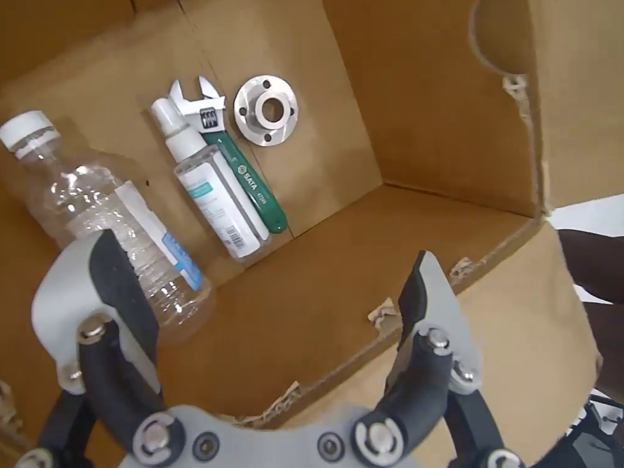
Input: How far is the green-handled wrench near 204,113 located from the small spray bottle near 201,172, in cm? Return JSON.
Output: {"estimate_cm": 5.2}
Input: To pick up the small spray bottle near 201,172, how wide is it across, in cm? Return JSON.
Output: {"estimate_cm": 3.7}
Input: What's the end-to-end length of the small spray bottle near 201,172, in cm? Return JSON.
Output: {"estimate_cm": 13.9}
